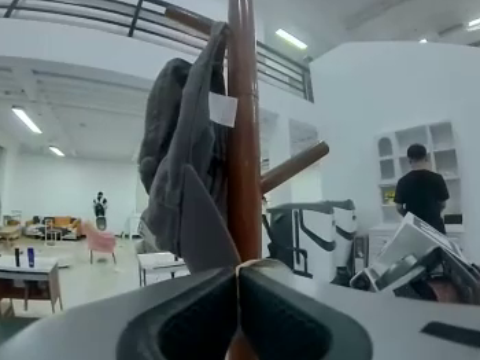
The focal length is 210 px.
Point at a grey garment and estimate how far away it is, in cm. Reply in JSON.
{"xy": [181, 135], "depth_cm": 14.4}
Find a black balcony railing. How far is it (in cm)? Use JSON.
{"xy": [121, 8], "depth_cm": 200.7}
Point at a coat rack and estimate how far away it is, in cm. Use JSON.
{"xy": [248, 187], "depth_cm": 18.3}
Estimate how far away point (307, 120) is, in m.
3.363
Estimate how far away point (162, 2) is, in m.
2.291
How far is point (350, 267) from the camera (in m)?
2.208
